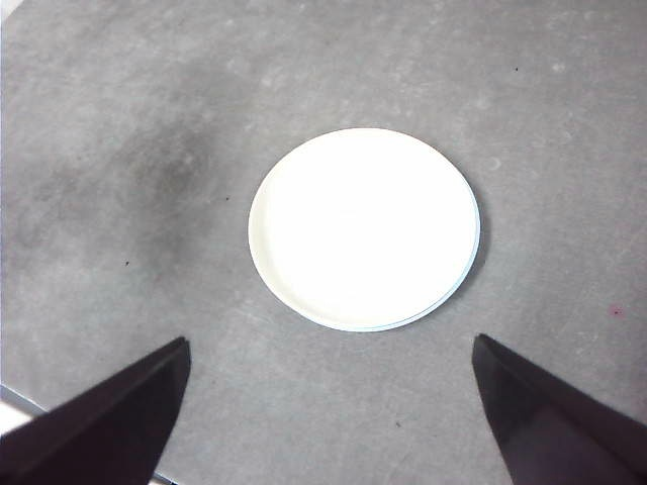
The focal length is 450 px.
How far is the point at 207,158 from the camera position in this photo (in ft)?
1.696

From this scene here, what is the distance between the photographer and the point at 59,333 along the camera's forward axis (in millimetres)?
450

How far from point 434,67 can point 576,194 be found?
0.215 m

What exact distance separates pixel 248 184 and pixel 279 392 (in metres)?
0.221

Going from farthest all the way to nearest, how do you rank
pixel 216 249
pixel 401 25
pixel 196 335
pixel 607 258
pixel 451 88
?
1. pixel 401 25
2. pixel 451 88
3. pixel 216 249
4. pixel 196 335
5. pixel 607 258

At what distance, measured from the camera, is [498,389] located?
105 millimetres

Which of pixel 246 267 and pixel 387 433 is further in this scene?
pixel 246 267

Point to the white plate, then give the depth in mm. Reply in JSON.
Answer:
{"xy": [364, 227], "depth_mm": 437}

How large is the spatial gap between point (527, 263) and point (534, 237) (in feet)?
0.085

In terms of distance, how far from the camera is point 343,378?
0.379 m

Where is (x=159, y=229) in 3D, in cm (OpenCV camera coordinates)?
(-18.2, -1.2, 48.3)

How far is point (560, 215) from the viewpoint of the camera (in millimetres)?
408

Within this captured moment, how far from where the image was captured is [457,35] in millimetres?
534

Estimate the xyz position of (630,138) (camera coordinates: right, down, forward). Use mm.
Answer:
(280, -96, 429)

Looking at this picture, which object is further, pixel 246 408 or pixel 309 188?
pixel 309 188

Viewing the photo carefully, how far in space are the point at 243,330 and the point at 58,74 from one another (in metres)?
0.501

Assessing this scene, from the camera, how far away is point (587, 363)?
0.348 m

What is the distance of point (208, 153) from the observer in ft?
1.706
